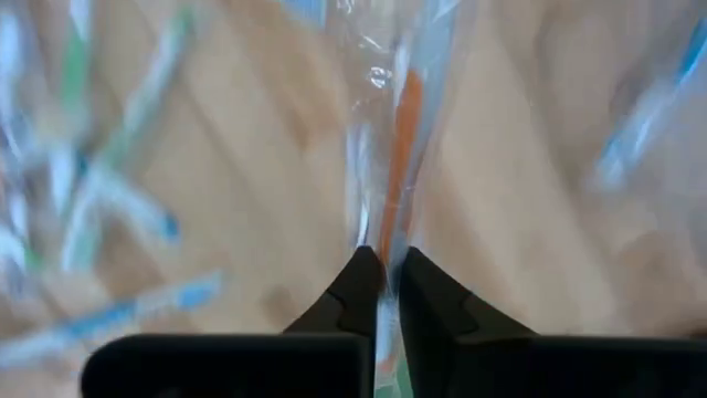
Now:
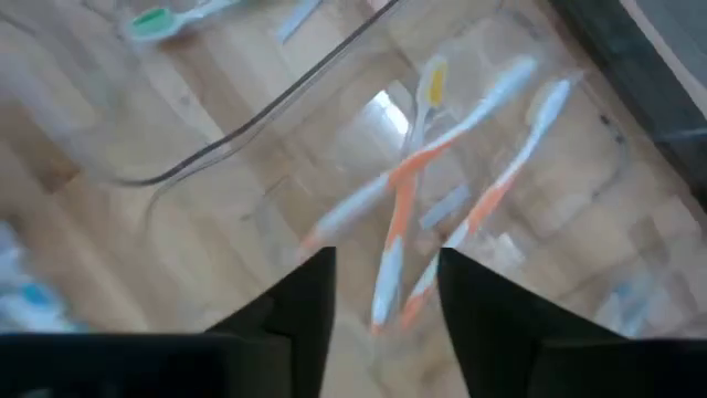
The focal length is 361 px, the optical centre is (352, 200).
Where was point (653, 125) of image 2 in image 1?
out of view
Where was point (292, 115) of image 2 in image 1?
out of view
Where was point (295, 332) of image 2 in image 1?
on the gripper
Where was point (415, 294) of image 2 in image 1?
out of view
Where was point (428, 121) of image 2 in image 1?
out of view
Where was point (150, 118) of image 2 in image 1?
out of view
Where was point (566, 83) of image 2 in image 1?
out of view
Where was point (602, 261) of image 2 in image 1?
out of view
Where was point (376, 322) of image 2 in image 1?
out of view
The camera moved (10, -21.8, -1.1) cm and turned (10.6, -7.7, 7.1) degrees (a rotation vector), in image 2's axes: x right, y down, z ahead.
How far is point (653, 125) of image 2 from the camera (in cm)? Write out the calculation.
Same point in image 1: out of view, so can't triangulate
Depth ≈ 23.0 cm
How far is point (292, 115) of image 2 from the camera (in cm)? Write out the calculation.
Same point in image 1: out of view, so can't triangulate
Depth ≈ 24.6 cm
